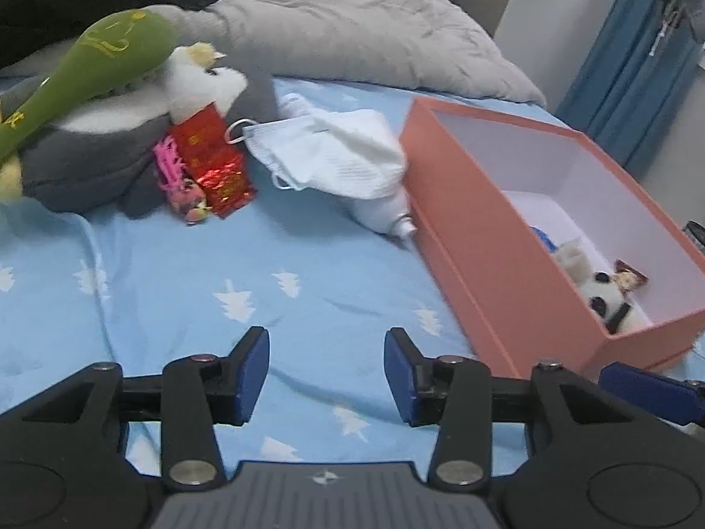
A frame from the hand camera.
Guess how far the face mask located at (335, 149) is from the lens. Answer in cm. roughly 43.8 centimetres
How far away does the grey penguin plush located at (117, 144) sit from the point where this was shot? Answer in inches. roughly 13.5 inches
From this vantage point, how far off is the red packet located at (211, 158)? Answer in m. roughly 0.409 metres
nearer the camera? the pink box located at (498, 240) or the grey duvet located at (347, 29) the pink box
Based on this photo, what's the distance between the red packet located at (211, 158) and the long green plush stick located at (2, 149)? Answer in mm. roughly 193 millimetres
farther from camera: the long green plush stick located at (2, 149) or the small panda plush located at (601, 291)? the small panda plush
